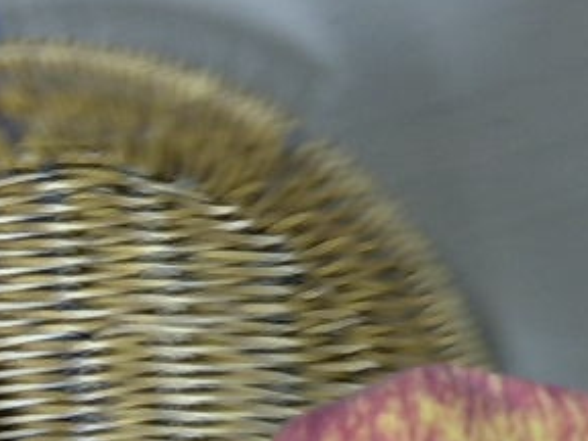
[request] Are the camera and the point at [329, 54] separated by more than 12 centimetres?
[reply] Yes
[request] Check whether the distance from the camera to the point at [417, 115] is below 20 centimetres.
[reply] No
[request] Is the point at [260, 152] further back in the scene than the point at [272, 368]?
[reply] No
[request] Can you tell how far the point at [250, 7] is from the camera?
[reply] Roughly 26.9 centimetres
[request] Please verify whether the lens is less than 10 centimetres from the point at [274, 384].
[reply] No
[request] Is the point at [356, 344] nearer than 67 centimetres to the camera or not?
[reply] Yes
